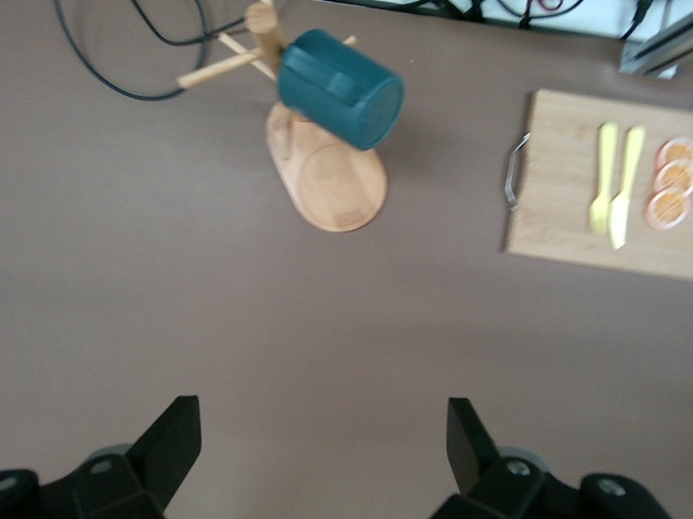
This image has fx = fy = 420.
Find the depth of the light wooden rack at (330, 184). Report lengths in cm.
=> 61.6
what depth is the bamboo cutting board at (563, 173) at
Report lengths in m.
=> 0.611
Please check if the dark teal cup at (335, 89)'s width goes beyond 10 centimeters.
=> nope
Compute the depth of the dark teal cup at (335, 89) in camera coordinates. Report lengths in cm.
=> 36.0
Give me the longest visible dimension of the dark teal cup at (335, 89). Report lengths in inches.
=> 4.7
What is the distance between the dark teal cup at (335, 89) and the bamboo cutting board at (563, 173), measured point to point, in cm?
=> 41.1
